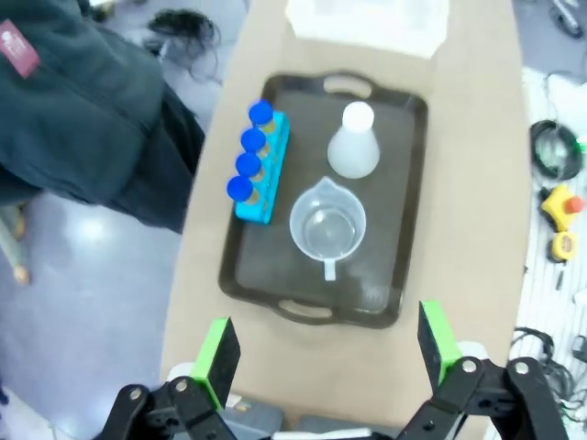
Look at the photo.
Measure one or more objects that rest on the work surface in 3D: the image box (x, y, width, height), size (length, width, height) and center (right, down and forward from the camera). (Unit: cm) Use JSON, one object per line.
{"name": "white plastic container", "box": [327, 101, 53, 78], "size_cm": [6.9, 6.5, 14.9], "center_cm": [8.9, -10.2, 46.8]}

